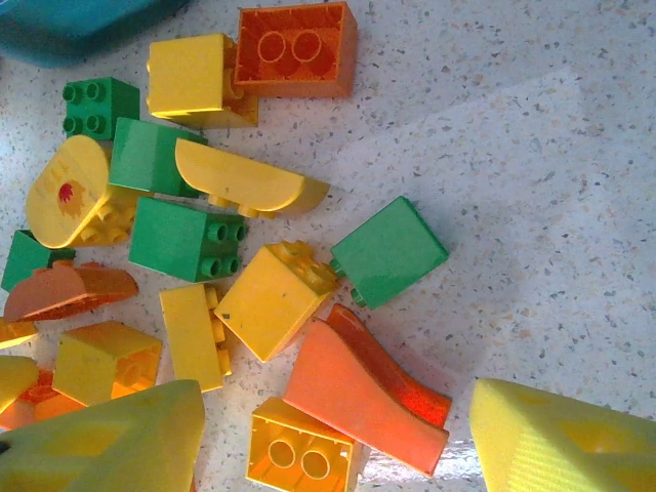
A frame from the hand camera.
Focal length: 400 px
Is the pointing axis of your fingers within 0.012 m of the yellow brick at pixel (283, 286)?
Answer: No.
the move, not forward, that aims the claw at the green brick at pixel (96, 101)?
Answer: Left by 0.122 m, up by 0.050 m.
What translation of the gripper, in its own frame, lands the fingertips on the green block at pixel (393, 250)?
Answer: Right by 0.024 m, up by 0.000 m, forward by 0.077 m.
